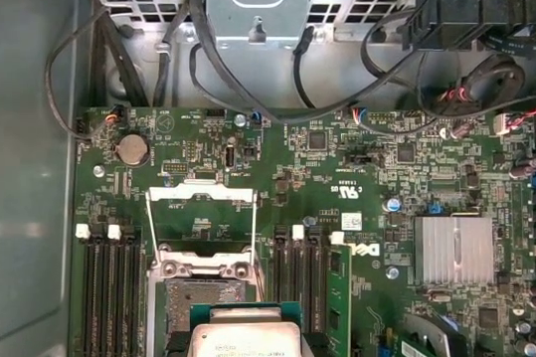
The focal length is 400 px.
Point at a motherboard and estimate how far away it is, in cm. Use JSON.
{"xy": [398, 239], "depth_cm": 25.5}
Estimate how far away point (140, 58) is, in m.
0.289
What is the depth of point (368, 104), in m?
0.275
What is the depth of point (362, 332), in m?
0.253
